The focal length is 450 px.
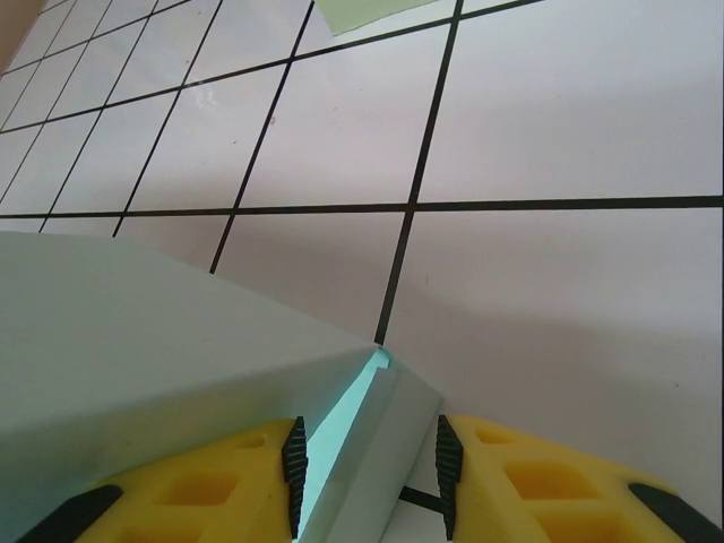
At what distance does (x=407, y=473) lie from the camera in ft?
0.450

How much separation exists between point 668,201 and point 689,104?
0.035m

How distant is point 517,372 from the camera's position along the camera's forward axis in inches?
5.29

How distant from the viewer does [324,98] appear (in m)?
0.229

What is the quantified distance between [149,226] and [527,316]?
0.714ft

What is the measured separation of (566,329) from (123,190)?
0.917ft

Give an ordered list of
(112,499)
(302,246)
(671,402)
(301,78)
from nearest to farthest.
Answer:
(112,499), (671,402), (302,246), (301,78)

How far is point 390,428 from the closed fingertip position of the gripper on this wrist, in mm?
31

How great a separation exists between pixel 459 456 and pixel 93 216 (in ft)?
1.003

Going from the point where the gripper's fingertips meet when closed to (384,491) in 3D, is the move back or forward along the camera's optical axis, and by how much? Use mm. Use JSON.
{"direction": "forward", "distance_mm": 37}

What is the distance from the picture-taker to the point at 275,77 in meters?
0.258

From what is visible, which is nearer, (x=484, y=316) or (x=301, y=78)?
(x=484, y=316)

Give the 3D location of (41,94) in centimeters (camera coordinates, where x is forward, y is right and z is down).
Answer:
(44.8, -32.5, -18.4)

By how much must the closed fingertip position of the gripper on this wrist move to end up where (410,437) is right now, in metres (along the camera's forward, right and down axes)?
(0.040, 0.012, 0.013)

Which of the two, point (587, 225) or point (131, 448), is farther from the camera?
point (587, 225)

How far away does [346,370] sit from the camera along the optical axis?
0.105 meters

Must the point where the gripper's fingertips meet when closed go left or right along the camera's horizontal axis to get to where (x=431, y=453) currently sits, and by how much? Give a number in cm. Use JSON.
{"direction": "right", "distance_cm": 1.9}

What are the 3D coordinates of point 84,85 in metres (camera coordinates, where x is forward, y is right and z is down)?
(0.401, -0.251, -0.173)

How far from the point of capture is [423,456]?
5.44 inches

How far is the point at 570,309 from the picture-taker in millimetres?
134

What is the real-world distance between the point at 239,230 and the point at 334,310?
3.02 inches

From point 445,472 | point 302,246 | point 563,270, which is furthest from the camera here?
point 302,246

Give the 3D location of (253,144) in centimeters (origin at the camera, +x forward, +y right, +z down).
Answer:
(24.3, -5.9, -7.2)

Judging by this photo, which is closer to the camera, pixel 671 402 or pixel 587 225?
pixel 671 402

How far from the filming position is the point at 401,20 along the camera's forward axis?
0.224m

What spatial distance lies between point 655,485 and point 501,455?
2.1cm

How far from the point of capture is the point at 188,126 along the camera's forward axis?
28.4 cm
